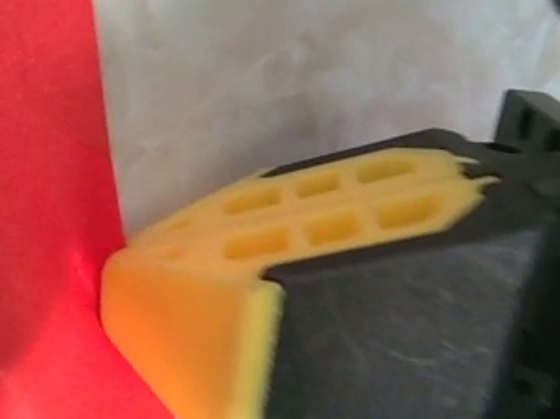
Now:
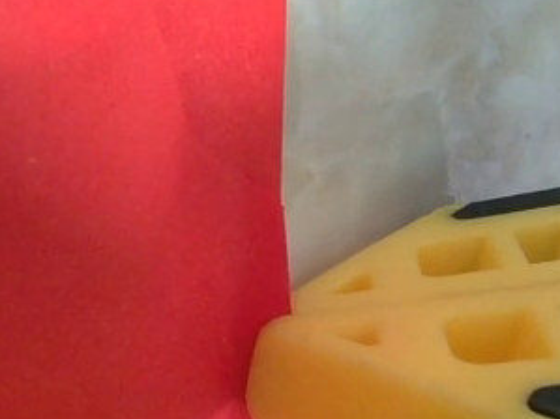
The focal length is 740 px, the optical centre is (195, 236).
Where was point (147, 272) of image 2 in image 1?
[4, 219]
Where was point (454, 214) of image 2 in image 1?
[263, 175]
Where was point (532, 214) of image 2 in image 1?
[308, 167]
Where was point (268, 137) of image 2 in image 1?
[97, 120]
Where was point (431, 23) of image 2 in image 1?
[240, 32]
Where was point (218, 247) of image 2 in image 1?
[63, 202]
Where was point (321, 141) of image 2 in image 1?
[148, 124]
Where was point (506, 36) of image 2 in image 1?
[315, 39]
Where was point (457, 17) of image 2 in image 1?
[265, 26]
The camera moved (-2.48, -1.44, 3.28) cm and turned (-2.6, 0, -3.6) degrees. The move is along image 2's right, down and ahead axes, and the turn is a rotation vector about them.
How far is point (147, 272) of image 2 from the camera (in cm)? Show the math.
In image 1: (4, 219)
Lens distortion: small
With the camera's turn undone = (4, 219) rotated by (2.6, 0, 3.6) degrees = (6, 173)
Disparity in x = 6 − 147 = -141 px
Pixels from centre = 6 − 195 = -189 px
Depth = (focal length × move right − pixels from centre × move ahead) ÷ disparity = (740 × (-2.48) − (-189) × 3.28) ÷ (-141) = (-1835.2 − (-619.92)) ÷ (-141) = -1215.28 ÷ (-141) = 8.6 cm
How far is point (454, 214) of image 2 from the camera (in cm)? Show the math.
In image 1: (263, 175)
Lens distortion: small
With the camera's turn undone = (263, 175) rotated by (2.6, 0, 3.6) degrees = (268, 145)
Disparity in x = 268 − 454 = -186 px
Pixels from centre = 268 − 195 = 73 px
Depth = (focal length × move right − pixels from centre × move ahead) ÷ disparity = (740 × (-2.48) − 73 × 3.28) ÷ (-186) = (-1835.2 − 239.44) ÷ (-186) = -2074.64 ÷ (-186) = 11.2 cm
